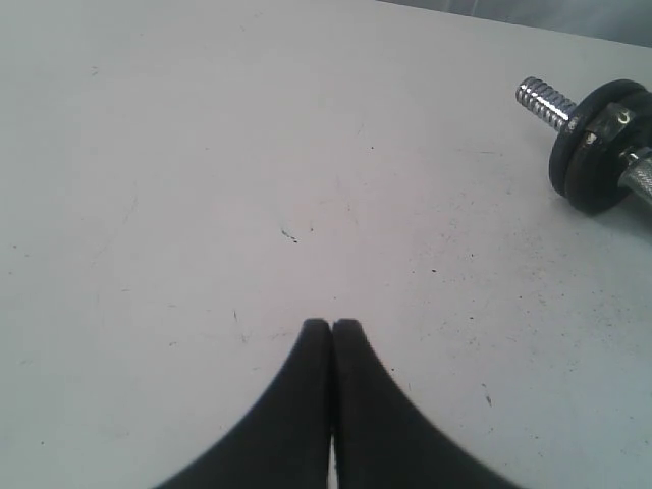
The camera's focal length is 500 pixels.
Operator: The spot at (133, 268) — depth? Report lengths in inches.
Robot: 11.0 in
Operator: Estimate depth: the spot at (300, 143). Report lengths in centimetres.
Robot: 39.3 cm
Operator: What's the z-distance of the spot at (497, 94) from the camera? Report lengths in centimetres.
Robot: 50.3 cm
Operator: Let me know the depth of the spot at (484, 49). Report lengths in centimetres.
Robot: 58.8 cm
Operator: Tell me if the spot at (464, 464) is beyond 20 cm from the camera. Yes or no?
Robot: No
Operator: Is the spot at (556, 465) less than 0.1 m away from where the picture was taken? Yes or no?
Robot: No
